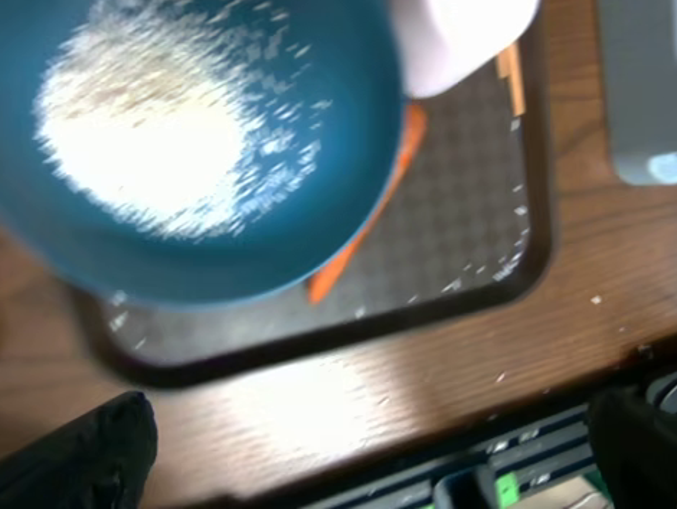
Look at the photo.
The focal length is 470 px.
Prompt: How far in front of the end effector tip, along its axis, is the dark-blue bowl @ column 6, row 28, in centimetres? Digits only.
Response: 16.8

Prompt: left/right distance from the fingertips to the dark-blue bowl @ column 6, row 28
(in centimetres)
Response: 16.9 to the left

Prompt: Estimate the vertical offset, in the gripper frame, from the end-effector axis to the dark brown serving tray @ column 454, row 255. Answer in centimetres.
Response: 6.9 down

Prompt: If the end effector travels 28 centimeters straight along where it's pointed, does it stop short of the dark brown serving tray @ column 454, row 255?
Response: No.

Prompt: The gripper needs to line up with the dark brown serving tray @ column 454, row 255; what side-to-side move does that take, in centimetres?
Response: 5.7 to the right

